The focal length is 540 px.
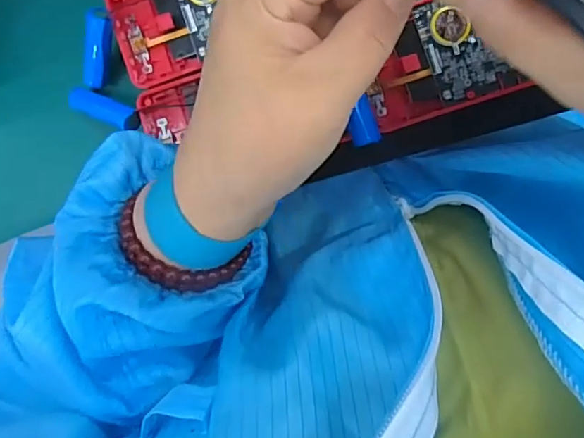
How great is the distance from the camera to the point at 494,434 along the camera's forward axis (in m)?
0.20

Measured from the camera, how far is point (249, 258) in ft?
0.87

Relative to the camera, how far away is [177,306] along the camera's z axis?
0.738 ft

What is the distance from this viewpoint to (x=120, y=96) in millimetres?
335

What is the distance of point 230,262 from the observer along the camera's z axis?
0.24 m

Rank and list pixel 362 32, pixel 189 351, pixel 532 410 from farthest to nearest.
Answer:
pixel 189 351 > pixel 532 410 > pixel 362 32

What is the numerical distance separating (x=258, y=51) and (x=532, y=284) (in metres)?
0.13

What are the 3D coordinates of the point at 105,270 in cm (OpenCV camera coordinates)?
(-7.1, 1.7, 21.8)

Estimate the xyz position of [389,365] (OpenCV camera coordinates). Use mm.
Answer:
(38, 54, 223)

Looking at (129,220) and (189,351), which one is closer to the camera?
(129,220)

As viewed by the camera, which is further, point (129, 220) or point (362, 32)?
point (129, 220)

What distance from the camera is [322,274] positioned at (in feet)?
0.88

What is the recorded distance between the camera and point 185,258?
23.0 centimetres

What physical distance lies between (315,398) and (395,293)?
5.6cm

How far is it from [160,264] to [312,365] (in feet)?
0.23

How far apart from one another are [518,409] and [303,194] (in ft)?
0.60

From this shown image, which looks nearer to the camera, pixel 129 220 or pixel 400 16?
pixel 400 16

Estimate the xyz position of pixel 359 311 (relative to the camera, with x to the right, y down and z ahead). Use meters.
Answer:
(0.029, 0.037, 0.241)

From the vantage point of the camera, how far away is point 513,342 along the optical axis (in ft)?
0.71

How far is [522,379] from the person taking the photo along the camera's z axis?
0.675 feet

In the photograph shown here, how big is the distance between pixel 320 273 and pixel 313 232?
62 mm

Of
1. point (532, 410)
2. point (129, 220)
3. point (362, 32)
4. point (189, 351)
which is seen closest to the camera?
point (362, 32)

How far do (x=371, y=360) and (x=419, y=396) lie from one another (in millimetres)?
39
